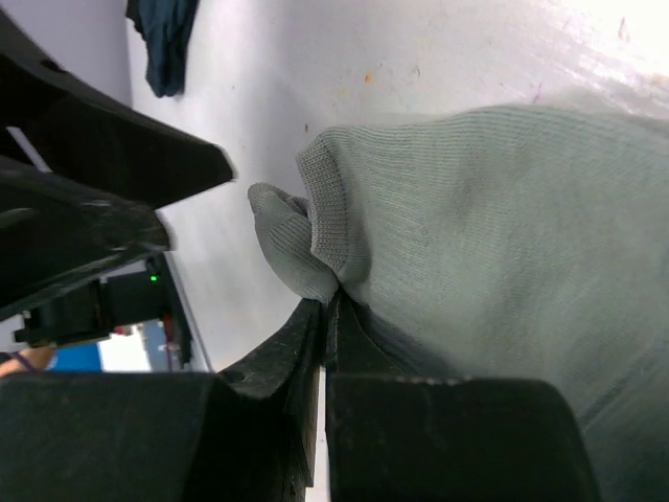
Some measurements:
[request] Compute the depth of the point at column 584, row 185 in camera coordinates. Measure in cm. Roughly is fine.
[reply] 7 cm.
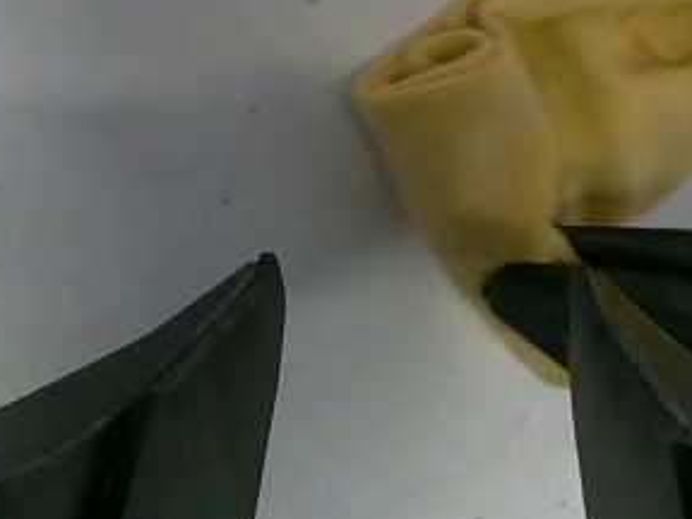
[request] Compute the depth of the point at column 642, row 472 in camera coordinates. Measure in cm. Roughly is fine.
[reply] 9 cm.
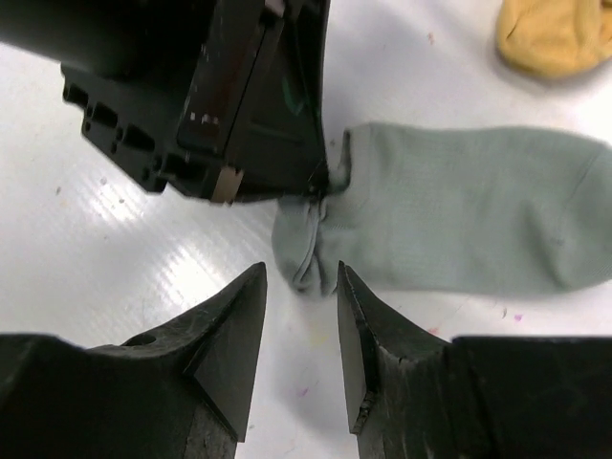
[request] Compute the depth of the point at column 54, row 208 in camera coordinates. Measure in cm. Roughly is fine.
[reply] 19 cm.
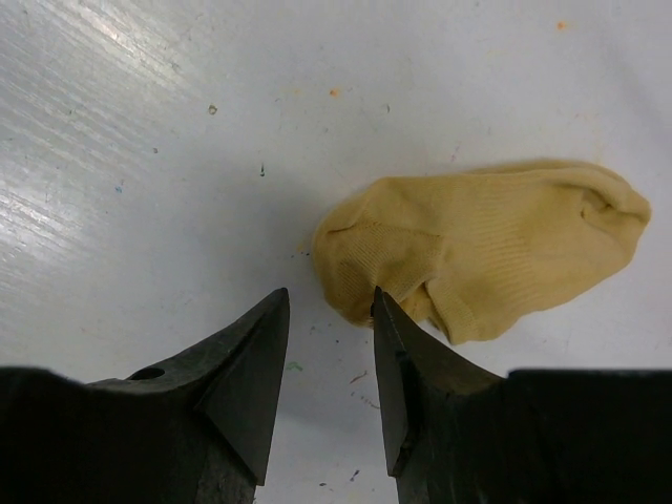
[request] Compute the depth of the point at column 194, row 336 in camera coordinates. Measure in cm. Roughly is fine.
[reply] 15 cm.
